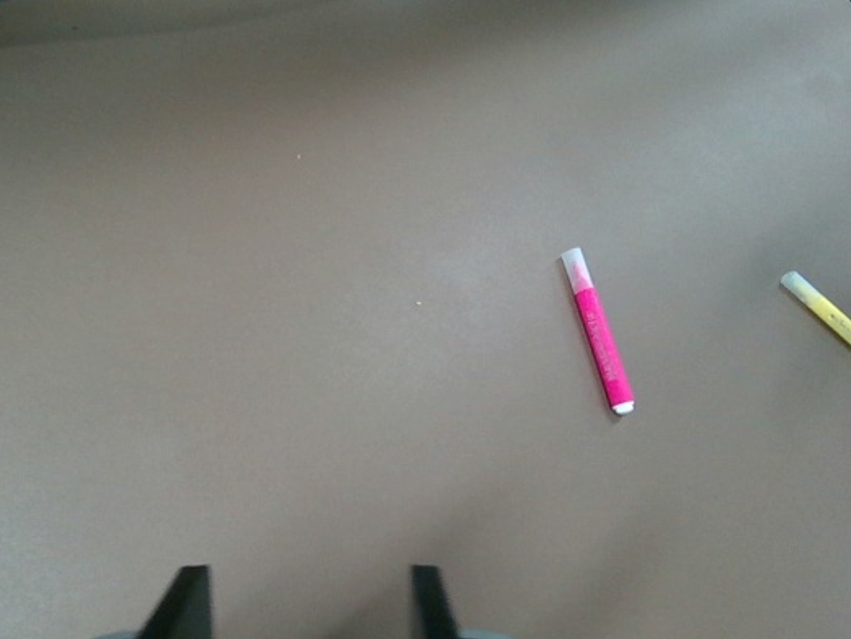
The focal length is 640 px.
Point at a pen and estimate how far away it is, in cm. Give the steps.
Location: (592, 311)
Opposite edges: (569, 250), (626, 413)
Size in pixels = √((626 - 569)² + (413 - 250)²) = 173 px
Actual size ≈ 13.0 cm
Distance = focal length × actual size / size in pixels = 640 × 13.0 / 173 = 48.1 cm
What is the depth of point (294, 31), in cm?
47.2
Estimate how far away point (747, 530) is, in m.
0.436
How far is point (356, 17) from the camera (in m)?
0.503
